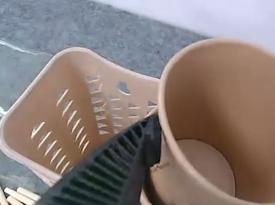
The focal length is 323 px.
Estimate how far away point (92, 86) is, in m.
0.235
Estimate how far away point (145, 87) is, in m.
0.218
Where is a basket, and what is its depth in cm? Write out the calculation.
Location: (33, 128)
Endpoints: (5, 154), (124, 68)
Span in pixels = sqrt((124 - 5)^2 + (154 - 68)^2) = 147 px
Real span: about 8.3 cm
Distance = focal length * real span / span in pixels = 323 * 8.3 / 147 = 18.2 cm
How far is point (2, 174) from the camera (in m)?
0.312
